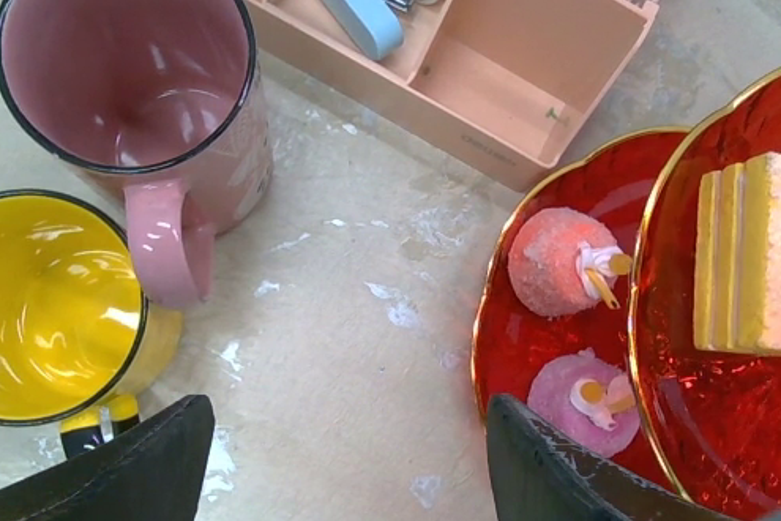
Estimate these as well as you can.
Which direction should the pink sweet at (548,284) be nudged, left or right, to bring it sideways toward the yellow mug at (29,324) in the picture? left
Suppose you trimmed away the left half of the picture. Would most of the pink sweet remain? yes
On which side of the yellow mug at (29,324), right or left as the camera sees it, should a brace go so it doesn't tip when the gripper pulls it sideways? right
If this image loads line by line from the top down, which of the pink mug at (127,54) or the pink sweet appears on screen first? the pink mug
